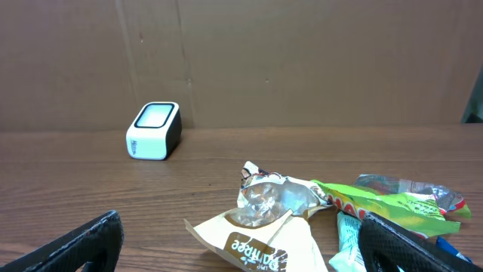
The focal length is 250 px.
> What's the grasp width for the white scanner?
0.12 m
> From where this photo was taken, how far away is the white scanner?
0.50 m
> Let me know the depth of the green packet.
0.27 m
